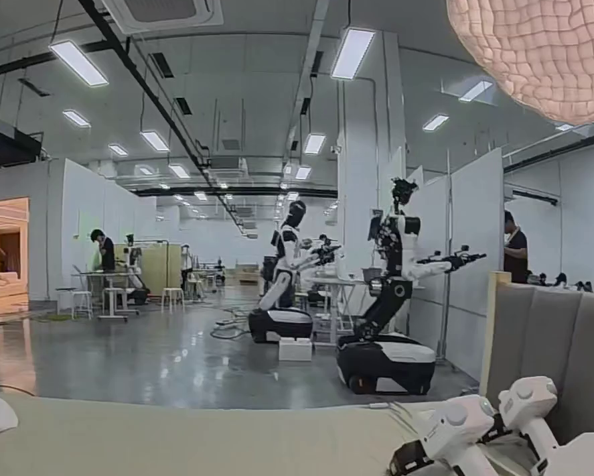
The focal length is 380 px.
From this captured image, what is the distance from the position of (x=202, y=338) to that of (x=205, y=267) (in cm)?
282.8

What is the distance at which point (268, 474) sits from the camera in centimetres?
58.7

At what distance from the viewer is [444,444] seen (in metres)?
0.538

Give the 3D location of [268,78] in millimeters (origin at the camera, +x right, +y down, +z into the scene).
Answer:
(-473, -3068, 7011)

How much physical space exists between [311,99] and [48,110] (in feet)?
16.749

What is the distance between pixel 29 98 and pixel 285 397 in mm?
7271

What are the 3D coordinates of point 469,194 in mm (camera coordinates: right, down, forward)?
(1441, -418, 3056)

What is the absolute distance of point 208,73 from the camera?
6.846 m

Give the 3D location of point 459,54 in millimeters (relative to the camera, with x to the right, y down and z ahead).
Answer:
(2990, -3500, 6314)

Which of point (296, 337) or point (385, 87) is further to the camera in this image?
point (385, 87)

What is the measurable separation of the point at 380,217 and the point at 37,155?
6.770 meters

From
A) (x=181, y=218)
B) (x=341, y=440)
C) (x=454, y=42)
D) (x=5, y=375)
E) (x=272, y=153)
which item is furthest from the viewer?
(x=272, y=153)

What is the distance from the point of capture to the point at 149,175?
25.153 ft

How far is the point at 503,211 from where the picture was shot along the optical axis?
2495 mm

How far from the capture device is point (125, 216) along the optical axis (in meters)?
7.187

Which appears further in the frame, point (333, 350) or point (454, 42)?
point (454, 42)

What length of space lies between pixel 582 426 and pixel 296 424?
0.663 m

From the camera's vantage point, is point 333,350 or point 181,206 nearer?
point 333,350

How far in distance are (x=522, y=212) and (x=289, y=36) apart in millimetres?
6484

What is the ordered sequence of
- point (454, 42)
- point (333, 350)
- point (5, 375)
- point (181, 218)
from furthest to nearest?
point (181, 218) > point (454, 42) > point (333, 350) > point (5, 375)

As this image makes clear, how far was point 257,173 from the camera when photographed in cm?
796.0

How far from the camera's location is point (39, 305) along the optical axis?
19.425ft

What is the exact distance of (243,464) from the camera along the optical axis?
0.618 m
